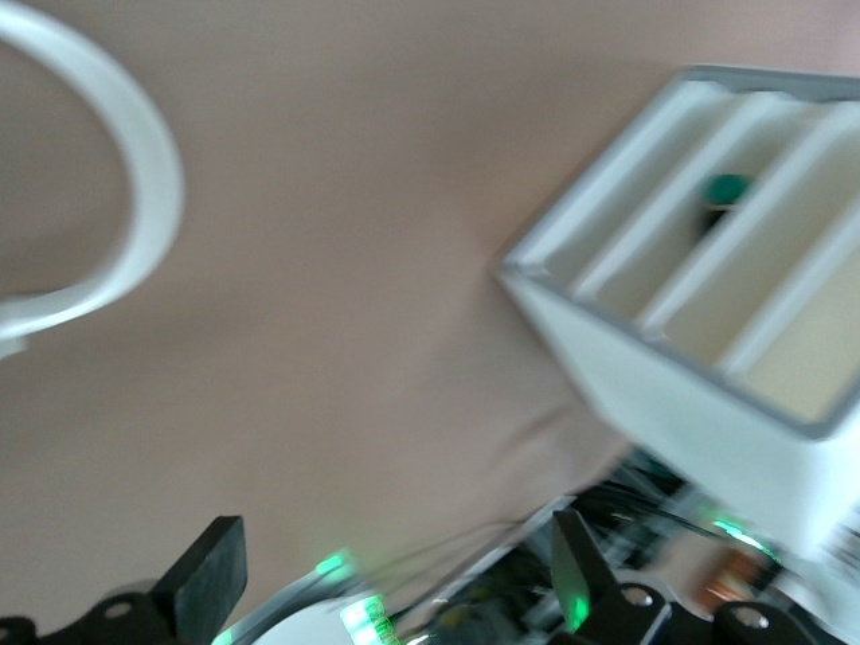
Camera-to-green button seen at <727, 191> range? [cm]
45.7 cm
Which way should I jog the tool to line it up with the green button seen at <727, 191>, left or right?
right
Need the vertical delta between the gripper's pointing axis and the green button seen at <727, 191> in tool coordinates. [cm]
15.7 cm up
